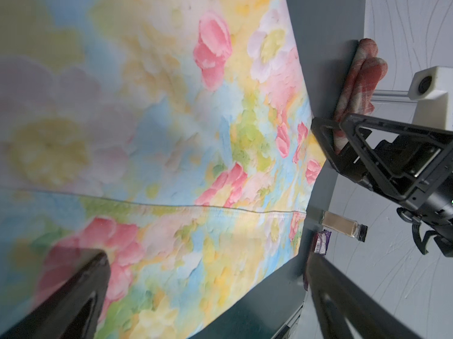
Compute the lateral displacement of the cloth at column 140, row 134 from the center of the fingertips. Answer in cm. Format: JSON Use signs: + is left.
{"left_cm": 3.1}
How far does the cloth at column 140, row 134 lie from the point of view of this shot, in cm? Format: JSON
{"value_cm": 9.5}
